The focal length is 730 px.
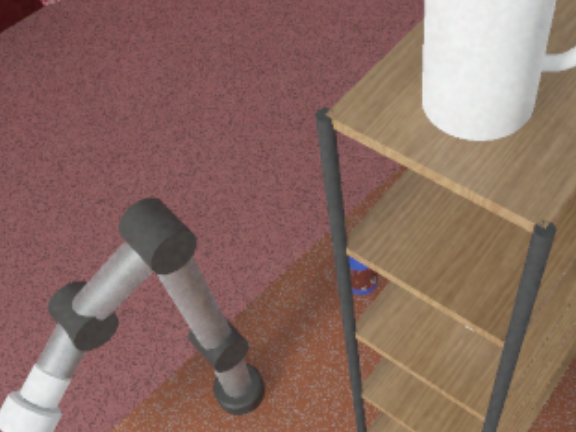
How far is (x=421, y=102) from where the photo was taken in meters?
0.459

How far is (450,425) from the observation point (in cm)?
76.7

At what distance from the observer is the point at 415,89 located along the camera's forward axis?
46.6 centimetres

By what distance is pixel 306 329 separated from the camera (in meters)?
1.193

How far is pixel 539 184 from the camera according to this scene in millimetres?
410

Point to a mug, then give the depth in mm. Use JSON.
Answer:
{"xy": [499, 15], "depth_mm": 362}

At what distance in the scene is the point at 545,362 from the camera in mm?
795
